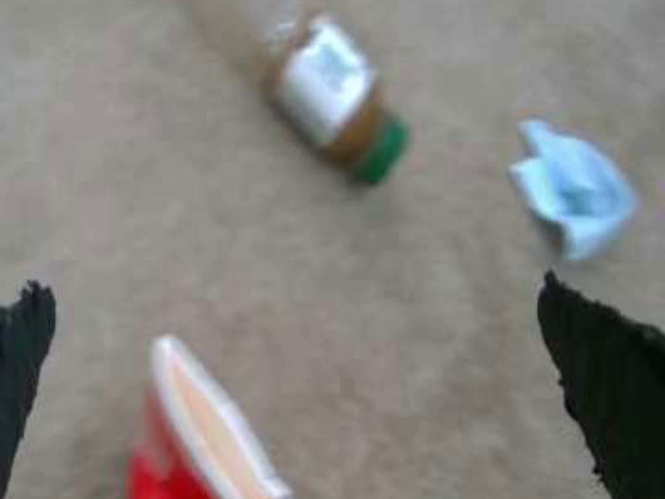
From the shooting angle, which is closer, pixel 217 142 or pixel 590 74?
pixel 217 142

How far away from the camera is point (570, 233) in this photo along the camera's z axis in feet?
1.713

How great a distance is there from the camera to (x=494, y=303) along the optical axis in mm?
463

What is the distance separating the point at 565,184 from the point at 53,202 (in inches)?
16.68

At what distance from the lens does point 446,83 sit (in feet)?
1.740

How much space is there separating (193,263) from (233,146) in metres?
0.073

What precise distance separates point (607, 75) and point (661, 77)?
0.368 feet

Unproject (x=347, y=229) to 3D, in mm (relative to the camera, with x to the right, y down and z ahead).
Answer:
(9, -9, 410)

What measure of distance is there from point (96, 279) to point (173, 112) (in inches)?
4.01

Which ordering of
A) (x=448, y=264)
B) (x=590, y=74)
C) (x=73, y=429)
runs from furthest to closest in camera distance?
1. (x=590, y=74)
2. (x=448, y=264)
3. (x=73, y=429)

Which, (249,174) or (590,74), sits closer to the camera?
(249,174)

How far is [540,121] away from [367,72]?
248 mm

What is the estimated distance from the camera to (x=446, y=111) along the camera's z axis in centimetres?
51.5

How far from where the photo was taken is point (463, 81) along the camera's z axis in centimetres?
54.4

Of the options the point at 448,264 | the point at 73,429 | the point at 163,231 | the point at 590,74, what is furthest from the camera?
the point at 590,74

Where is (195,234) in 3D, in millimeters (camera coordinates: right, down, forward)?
(-80, -6, 343)

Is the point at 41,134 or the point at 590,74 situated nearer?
the point at 41,134

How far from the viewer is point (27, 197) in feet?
0.967

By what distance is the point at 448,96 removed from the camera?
525mm

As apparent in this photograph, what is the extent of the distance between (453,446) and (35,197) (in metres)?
0.277

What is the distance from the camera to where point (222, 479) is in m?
0.209

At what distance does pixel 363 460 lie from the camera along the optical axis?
355 millimetres

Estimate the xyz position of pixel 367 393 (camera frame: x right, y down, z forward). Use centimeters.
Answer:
(2.0, 6.7, 37.2)
